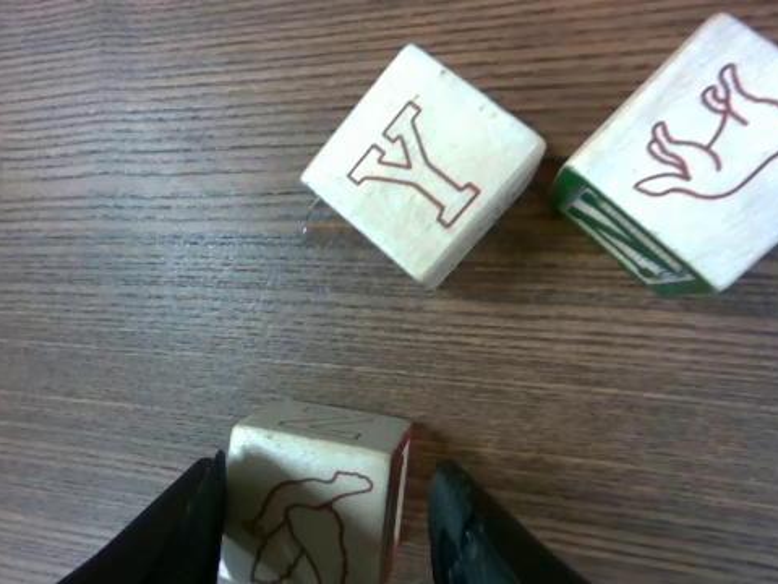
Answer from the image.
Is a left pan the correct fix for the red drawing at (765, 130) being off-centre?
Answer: no
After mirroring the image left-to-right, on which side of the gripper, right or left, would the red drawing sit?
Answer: left
